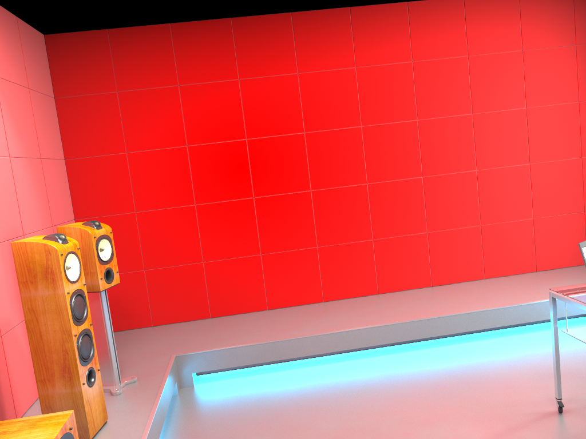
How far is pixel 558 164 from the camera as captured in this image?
4604 mm

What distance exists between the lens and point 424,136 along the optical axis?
4452 millimetres

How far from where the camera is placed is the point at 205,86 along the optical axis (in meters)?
4.22

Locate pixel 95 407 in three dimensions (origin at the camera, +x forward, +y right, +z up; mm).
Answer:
(2618, -1017, -970)

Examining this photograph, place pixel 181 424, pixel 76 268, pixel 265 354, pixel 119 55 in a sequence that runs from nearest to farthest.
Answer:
1. pixel 76 268
2. pixel 181 424
3. pixel 265 354
4. pixel 119 55

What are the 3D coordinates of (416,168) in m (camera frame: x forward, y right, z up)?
(4.48, 1.09, 0.45)

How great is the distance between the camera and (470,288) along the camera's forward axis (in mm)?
4414

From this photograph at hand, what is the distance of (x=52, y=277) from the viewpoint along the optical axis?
2.44 metres

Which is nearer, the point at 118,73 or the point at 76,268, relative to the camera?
the point at 76,268

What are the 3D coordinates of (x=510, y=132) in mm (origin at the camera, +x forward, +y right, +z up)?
(4526, 1937, 778)

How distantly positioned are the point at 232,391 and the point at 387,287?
1.74 meters

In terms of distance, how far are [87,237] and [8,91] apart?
46.1 inches

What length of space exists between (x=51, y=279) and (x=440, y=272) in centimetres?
330

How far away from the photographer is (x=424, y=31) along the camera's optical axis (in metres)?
4.36

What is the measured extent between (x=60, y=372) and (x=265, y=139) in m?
2.49

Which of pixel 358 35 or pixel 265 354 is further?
pixel 358 35

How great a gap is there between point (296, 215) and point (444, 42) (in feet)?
6.48

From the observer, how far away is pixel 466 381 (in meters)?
3.25

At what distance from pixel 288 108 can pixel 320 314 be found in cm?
175

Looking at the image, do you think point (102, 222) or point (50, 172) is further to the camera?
point (102, 222)

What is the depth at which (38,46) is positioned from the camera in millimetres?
3896

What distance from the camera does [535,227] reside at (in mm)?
4642

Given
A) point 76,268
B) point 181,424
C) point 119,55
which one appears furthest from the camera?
point 119,55
